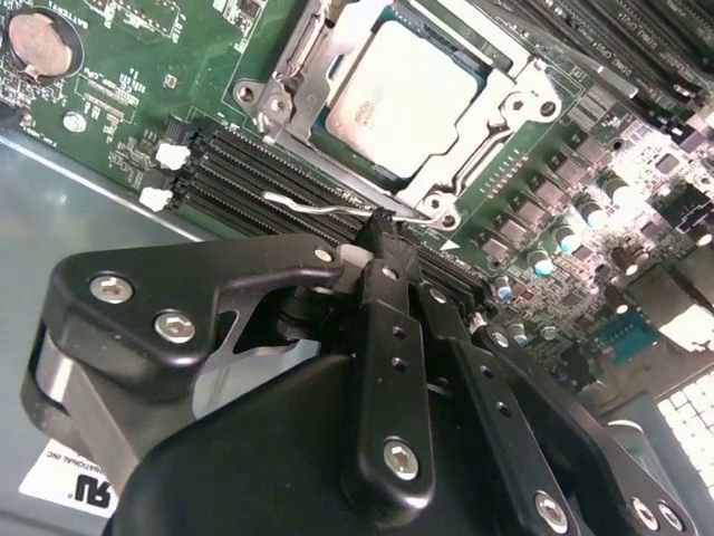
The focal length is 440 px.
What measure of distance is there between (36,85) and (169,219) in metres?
0.066

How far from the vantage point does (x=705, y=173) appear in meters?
0.170

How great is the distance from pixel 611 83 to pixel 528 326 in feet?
0.378

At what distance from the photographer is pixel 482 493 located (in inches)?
2.77

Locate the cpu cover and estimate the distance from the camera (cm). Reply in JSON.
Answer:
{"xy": [296, 91], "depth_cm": 15.5}

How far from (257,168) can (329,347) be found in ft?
0.305

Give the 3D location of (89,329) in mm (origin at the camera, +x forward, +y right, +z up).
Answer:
(64, -39, -9)

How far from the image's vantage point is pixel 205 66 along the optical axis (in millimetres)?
156

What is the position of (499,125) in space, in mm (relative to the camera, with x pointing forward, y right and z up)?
(160, 52, 51)

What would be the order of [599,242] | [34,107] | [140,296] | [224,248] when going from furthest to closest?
1. [599,242]
2. [34,107]
3. [224,248]
4. [140,296]

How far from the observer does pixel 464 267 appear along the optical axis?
0.200 m

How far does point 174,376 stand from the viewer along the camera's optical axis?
0.217 ft

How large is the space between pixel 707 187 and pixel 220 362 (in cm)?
19.3

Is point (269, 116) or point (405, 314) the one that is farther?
point (269, 116)

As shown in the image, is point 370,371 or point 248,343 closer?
point 370,371

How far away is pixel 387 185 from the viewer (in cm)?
17.6

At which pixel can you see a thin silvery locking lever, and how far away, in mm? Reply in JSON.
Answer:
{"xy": [312, 209], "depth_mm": 185}

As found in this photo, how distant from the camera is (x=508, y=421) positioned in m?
0.079

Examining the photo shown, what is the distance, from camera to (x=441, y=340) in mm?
103

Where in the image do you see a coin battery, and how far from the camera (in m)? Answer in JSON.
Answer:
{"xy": [39, 38], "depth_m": 0.147}
